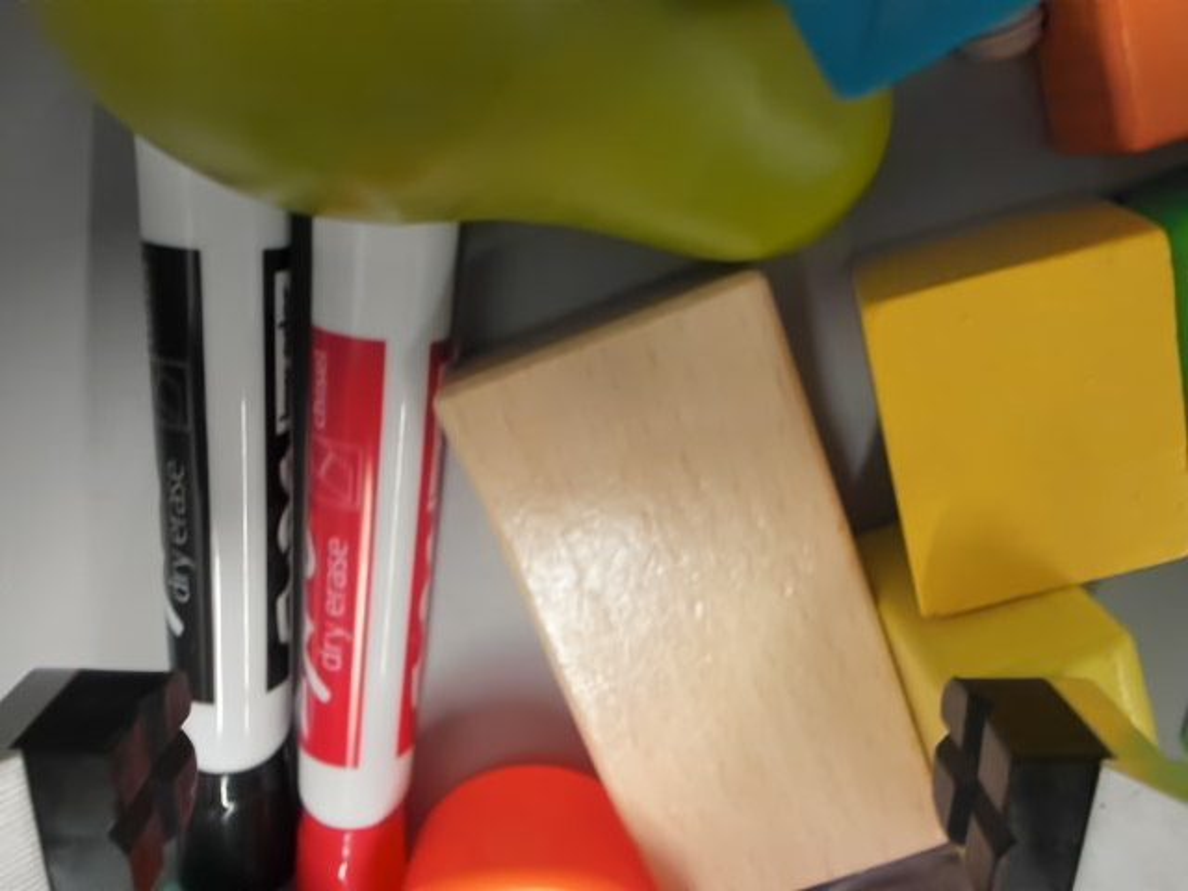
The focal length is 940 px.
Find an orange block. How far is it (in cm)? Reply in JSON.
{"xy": [1110, 54], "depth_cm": 10.8}
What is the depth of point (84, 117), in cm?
12.5
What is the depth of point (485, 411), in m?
0.120
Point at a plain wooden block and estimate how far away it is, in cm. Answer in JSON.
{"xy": [641, 455], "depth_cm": 12.1}
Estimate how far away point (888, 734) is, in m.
0.132
